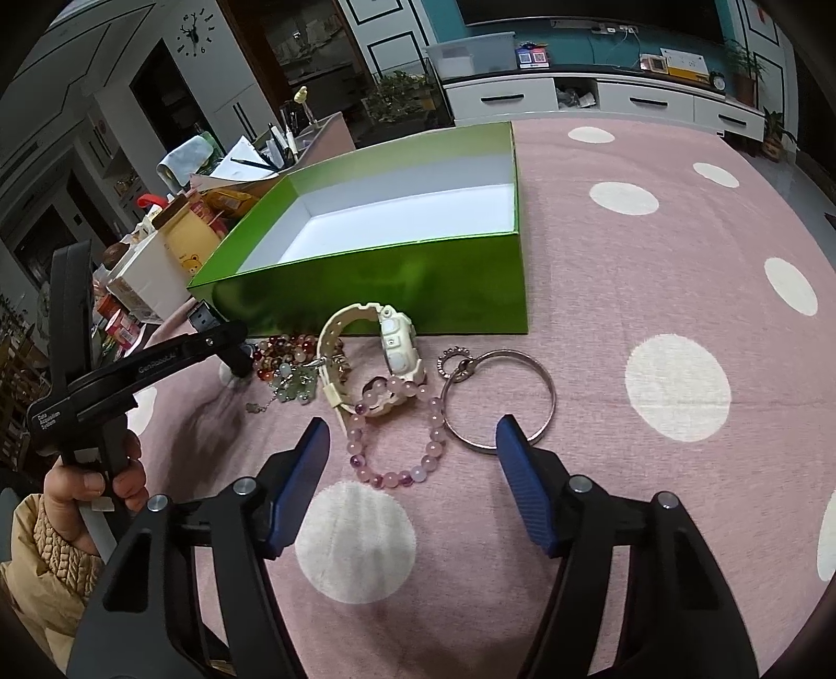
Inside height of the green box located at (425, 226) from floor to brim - 7.2 cm
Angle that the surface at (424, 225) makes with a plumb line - 89°
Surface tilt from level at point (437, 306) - 88°
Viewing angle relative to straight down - 41°
